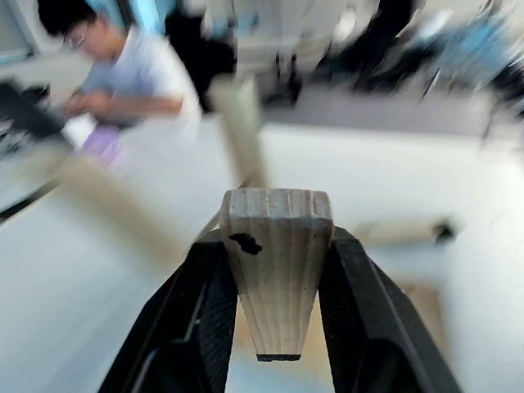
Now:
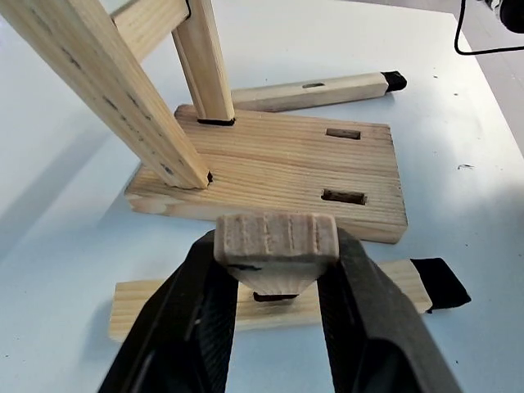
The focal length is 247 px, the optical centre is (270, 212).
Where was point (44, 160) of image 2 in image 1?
[134, 295]
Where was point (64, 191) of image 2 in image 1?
hidden
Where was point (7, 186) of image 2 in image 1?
[103, 318]
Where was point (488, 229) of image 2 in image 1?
out of view
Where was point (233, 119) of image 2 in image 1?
hidden
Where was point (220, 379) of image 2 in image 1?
on the gripper
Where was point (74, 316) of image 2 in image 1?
out of view
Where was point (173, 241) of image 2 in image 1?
out of view
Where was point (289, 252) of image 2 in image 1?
moved
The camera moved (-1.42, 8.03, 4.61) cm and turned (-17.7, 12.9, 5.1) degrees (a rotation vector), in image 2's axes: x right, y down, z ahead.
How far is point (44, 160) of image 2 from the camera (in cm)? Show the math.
Match in image 1: (134, 295)
Lens distortion: small
With the camera's turn undone = (134, 295) rotated by (17.7, -12.9, -5.1) degrees = (68, 237)
Shift in y = 237 - 160 = 77 px
Pixels from centre = 237 - 212 = 25 px
Depth = (focal length * move down - pixels from centre * move ahead) / shift = (247 * 8.03 - 25 * 4.61) / 77 = (1983.41 - 115.25) / 77 = 1868.16 / 77 = 24.3 cm
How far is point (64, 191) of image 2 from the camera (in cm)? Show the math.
Match in image 1: hidden, so can't triangulate
Estimated depth: about 22.2 cm
